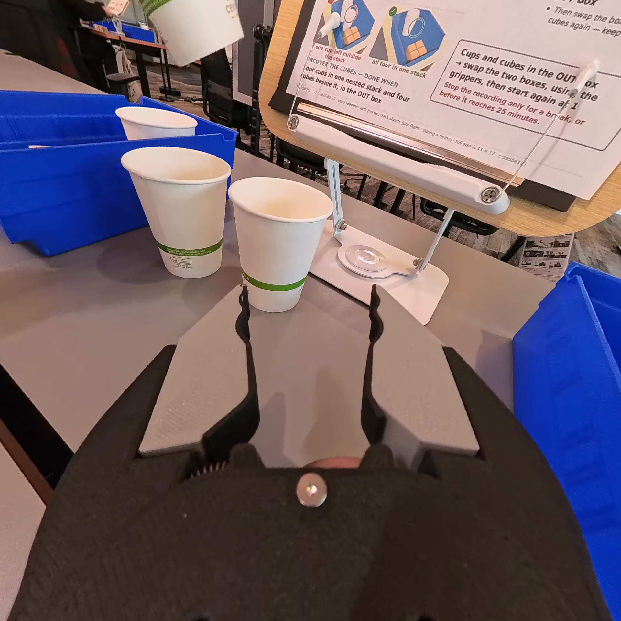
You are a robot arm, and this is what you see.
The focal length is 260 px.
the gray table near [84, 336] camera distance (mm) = 216
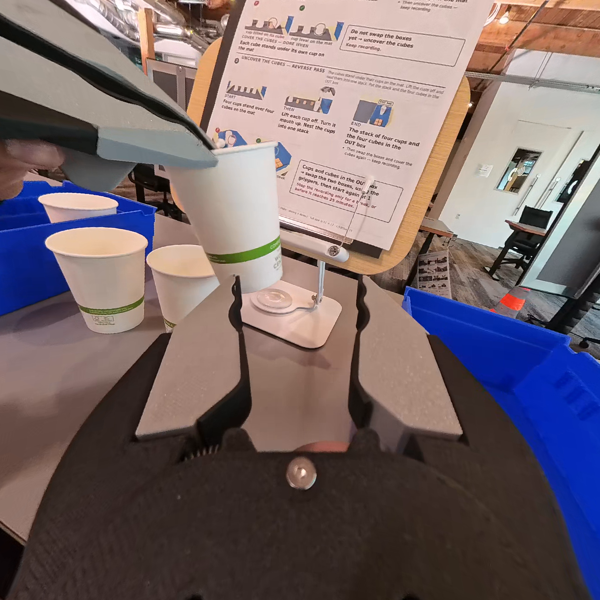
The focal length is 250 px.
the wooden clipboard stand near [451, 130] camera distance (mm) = 263
